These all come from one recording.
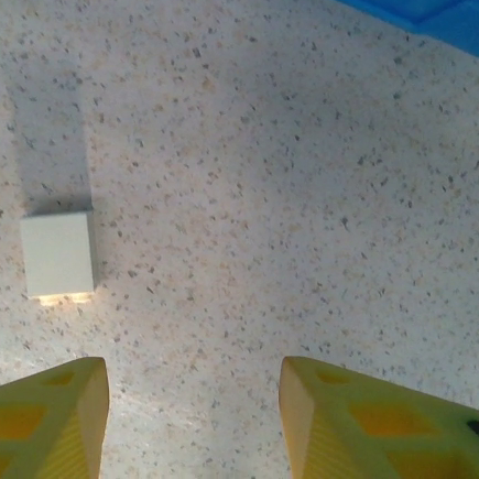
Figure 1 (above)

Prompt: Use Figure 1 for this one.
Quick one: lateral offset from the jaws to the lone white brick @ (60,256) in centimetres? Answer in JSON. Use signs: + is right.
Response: {"right_cm": -6.1}

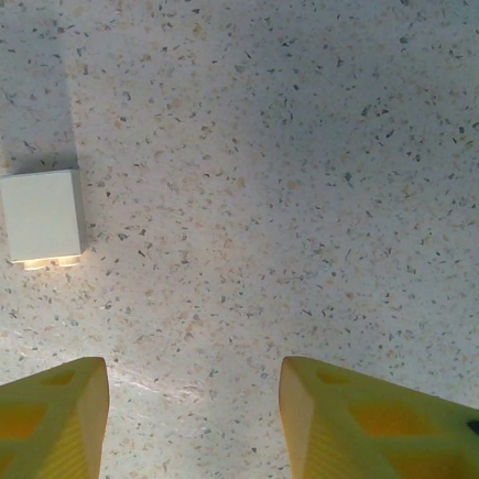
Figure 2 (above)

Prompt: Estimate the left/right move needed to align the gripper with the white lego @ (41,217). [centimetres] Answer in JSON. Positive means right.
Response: {"right_cm": -6.6}

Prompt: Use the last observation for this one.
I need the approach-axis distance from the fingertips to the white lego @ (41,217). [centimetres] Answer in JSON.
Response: {"value_cm": 10.0}

